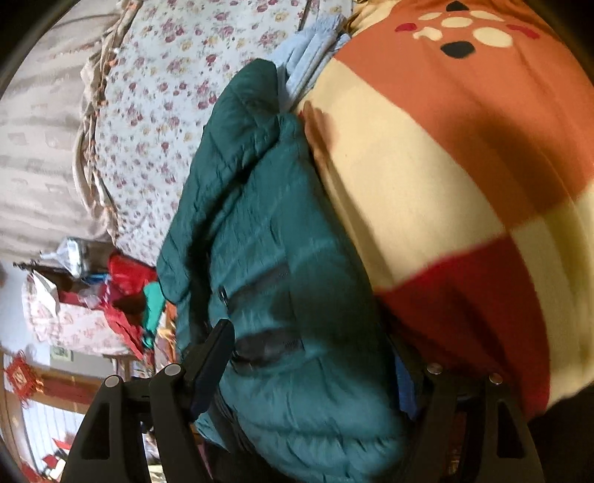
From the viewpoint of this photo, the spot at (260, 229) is 170 millimeters away.
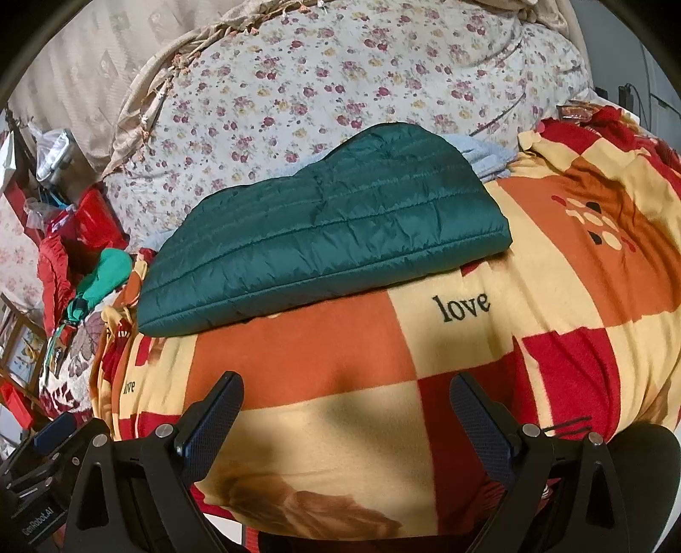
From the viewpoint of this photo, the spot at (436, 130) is 414 millimeters away.
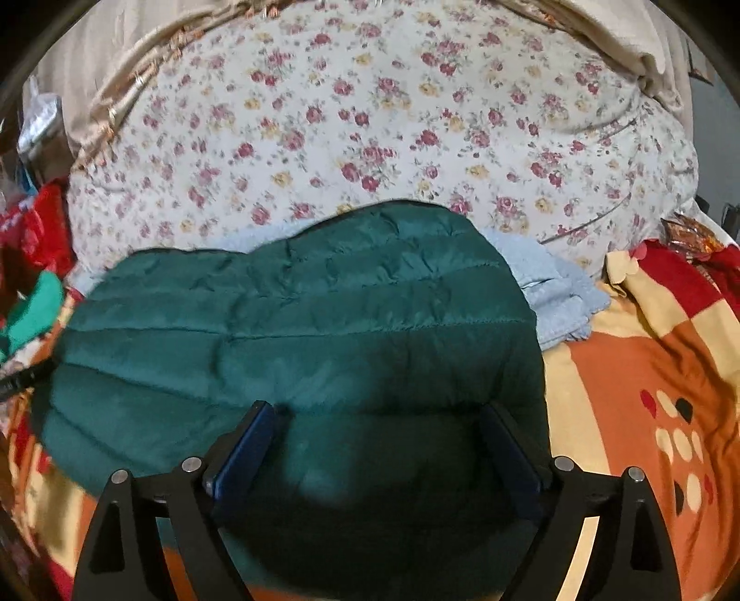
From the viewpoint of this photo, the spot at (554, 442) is 159 millimeters away.
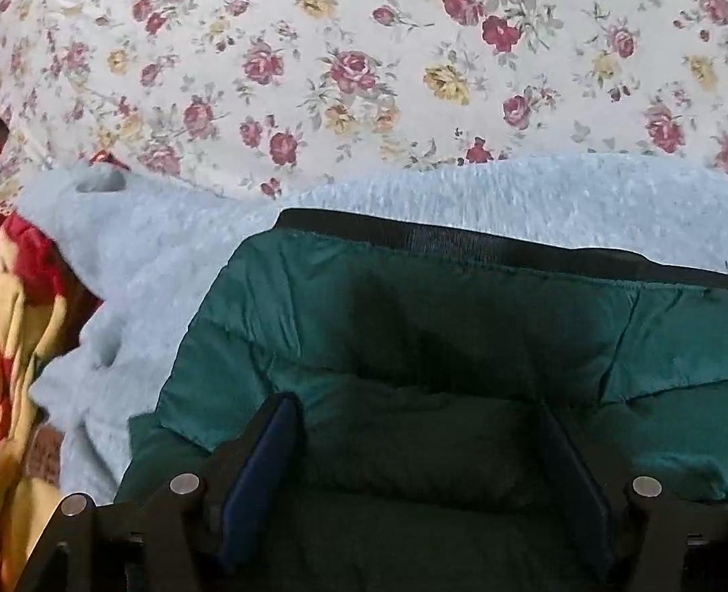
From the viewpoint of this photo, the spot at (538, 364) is 109 millimeters away.
